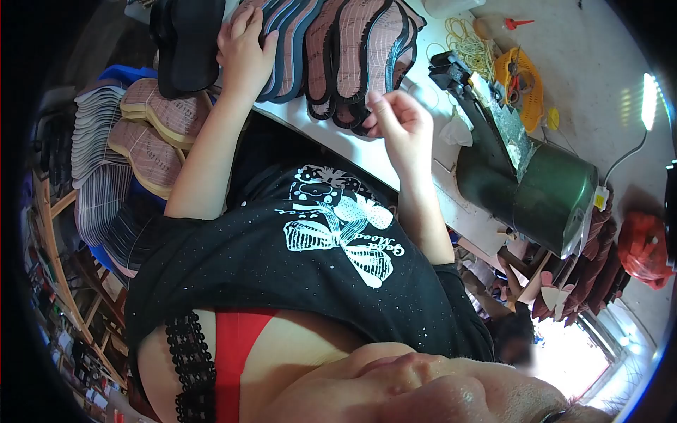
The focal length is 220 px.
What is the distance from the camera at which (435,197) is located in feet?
0.943

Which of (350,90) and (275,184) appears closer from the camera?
(350,90)

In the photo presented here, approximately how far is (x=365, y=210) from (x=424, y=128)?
133 mm

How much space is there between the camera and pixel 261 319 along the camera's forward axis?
14.3cm

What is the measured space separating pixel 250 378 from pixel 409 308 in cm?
16.2

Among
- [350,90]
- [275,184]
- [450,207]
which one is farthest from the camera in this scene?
[450,207]

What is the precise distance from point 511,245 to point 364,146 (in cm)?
123.1

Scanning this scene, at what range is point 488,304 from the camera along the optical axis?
1.270 metres

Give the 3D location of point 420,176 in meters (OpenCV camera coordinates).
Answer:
(0.083, -0.050, 0.252)

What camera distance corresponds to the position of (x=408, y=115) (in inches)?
8.96

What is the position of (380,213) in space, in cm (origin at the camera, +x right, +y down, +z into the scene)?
(3.8, -0.6, 29.2)

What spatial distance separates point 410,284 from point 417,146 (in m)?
0.153

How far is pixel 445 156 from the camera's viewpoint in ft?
1.463

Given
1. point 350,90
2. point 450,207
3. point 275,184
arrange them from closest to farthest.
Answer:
point 350,90 < point 275,184 < point 450,207

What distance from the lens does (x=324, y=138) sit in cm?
36.5

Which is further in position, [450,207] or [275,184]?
[450,207]

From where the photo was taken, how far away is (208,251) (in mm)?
166

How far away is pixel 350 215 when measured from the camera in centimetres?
29.4

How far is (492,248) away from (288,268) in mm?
774

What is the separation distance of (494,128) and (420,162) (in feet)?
0.488

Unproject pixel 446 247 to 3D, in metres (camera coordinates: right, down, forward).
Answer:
(0.163, 0.051, 0.346)

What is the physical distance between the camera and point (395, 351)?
0.096 meters
